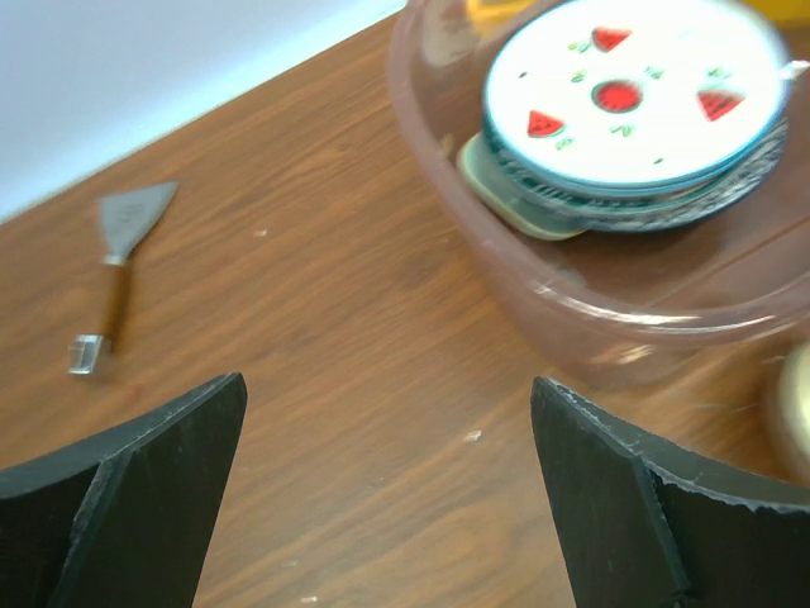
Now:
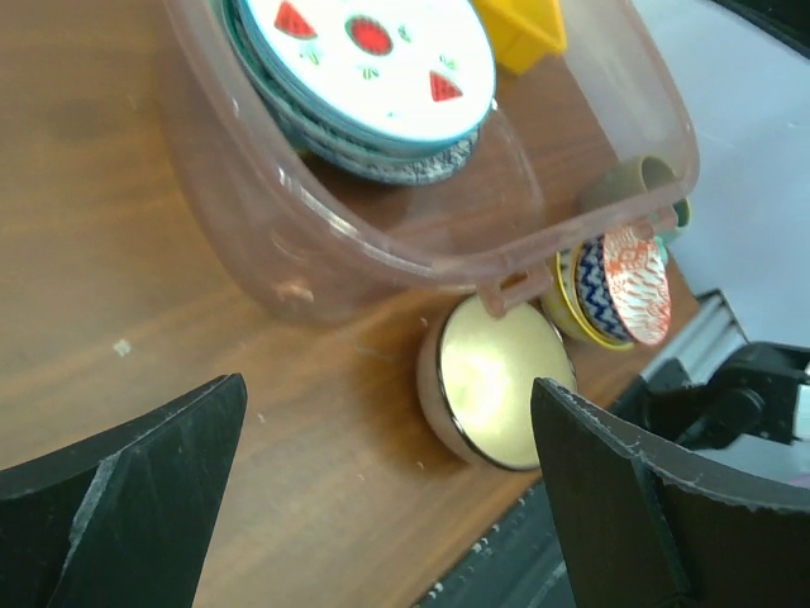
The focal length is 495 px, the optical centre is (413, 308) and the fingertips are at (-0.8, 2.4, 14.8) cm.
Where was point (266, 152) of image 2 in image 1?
[519, 271]
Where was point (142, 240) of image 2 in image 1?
[471, 346]
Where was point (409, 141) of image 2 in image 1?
[692, 175]
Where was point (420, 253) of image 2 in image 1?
[701, 313]
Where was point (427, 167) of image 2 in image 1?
[726, 192]
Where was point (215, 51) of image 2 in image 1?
[460, 201]
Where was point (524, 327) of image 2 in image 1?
out of view
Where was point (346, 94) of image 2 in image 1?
[606, 163]
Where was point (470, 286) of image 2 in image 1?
[789, 325]
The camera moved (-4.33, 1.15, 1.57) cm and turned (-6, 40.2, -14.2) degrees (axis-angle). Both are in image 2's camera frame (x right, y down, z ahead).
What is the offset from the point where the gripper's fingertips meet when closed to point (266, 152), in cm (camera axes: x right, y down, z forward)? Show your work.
Match in image 1: (519, 271)
Lens distortion: small
With the camera's turn undone = (519, 271) rotated by (6, -40.2, 14.2) degrees = (166, 193)
Shift in x = 166 - 266 = -100 px
Pixels from centre = 166 - 413 = -247 px
Depth = (focal length * move right - pixels from centre * move ahead) / shift = (495 * (-4.33) - (-247) * 1.57) / (-100) = (-2143.35 - (-387.79)) / (-100) = -1755.56 / (-100) = 17.6 cm
Right of the camera = (x - centre x) * depth / focal length = (266 - 413) * 17.6 / 495 = -5.2 cm
Down from the camera = (y - centre y) * depth / focal length = (152 - 308) * 17.6 / 495 = -5.5 cm
From the fingertips = (right, down, depth) - fingertips = (-5.2, -5.5, 17.6) - (-0.8, 2.4, 14.8) = (-4.4, -7.9, 2.8) cm
If I closed now, would that point be between the fingertips? no
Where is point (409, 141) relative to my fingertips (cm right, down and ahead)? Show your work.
Match in image 1: (692, 175)
Lens distortion: small
With the camera's turn undone = (692, 175) rotated by (6, -40.2, 14.2) degrees = (351, 162)
Shift in x = 351 - 409 = -58 px
Pixels from centre = 351 - 413 = -62 px
Depth = (focal length * move right - pixels from centre * move ahead) / shift = (495 * (-4.33) - (-62) * 1.57) / (-58) = (-2143.35 - (-97.34)) / (-58) = -2046.01 / (-58) = 35.3 cm
Right of the camera = (x - centre x) * depth / focal length = (409 - 413) * 35.3 / 495 = -0.3 cm
Down from the camera = (y - centre y) * depth / focal length = (141 - 308) * 35.3 / 495 = -11.9 cm
From the fingertips = (right, down, depth) - fingertips = (-0.3, -11.9, 35.3) - (-0.8, 2.4, 14.8) = (0.5, -14.3, 20.5) cm
If I closed now, would that point be between the fingertips? no
